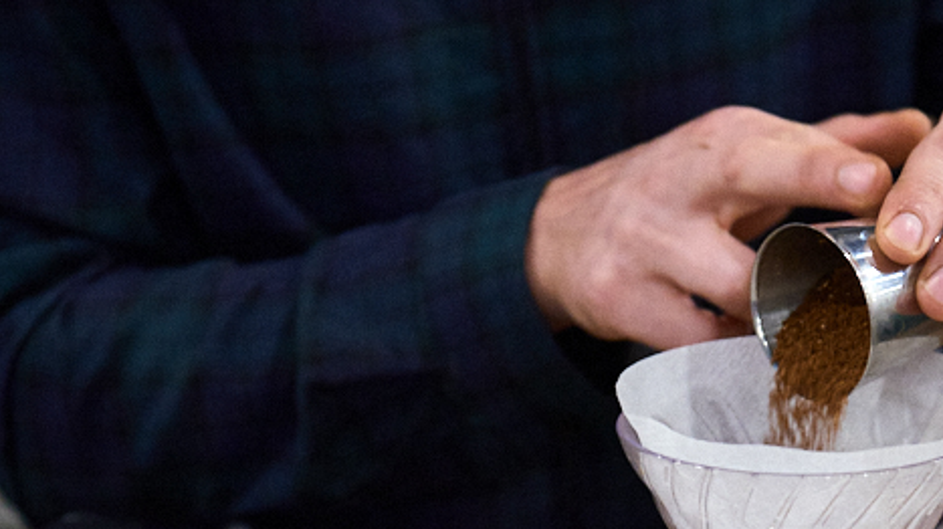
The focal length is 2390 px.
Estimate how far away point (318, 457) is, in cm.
100.5
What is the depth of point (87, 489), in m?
1.077
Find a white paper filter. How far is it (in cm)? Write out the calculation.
Position in the image: (798, 503)
Edge pixels: (633, 463), (939, 511)
Apparent span = √((939 - 633)² + (511 - 463)²) = 310 px
Physical span ≈ 9.6 cm
Depth = focal length × physical span / apparent span = 2390 × 9.6 / 310 = 74.0 cm
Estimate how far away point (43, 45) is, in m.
1.034
